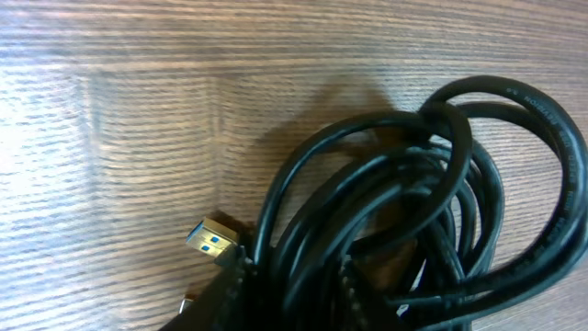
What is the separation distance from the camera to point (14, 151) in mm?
81

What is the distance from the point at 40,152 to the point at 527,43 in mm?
215

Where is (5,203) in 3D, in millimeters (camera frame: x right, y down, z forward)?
(-80, 10, 82)

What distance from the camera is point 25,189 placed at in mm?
83

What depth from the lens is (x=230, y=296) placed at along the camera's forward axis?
68 millimetres

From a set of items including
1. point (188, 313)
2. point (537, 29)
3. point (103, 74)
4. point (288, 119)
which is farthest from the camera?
point (537, 29)

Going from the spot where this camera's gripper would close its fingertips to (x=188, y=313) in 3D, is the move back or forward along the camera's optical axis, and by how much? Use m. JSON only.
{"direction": "back", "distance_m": 0.035}

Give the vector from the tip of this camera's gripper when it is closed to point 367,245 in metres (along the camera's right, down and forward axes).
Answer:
(0.025, -0.008, 0.002)

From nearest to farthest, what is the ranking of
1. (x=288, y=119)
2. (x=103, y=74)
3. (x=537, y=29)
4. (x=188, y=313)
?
(x=188, y=313) → (x=103, y=74) → (x=288, y=119) → (x=537, y=29)

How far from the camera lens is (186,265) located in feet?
0.334

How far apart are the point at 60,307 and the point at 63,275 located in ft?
0.033

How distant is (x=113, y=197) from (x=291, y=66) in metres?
0.073

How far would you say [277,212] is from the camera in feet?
0.322

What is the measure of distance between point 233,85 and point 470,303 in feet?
0.323

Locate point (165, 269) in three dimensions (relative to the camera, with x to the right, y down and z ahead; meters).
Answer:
(-0.043, 0.035, 0.100)

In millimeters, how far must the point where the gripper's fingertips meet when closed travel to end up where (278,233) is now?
19

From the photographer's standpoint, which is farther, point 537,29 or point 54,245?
point 537,29

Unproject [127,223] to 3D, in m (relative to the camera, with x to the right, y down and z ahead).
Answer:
(-0.053, 0.018, 0.094)

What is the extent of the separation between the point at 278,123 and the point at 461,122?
0.197ft

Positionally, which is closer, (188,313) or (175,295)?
(188,313)

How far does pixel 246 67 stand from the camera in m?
0.102

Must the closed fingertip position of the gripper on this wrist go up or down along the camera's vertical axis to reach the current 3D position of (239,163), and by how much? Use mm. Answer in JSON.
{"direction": "up", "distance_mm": 35}

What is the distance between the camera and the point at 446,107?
98mm

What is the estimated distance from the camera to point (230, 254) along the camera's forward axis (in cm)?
10.1

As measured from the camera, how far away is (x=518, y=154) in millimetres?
162

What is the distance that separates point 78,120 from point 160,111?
22mm

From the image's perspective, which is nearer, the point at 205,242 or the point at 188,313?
the point at 188,313
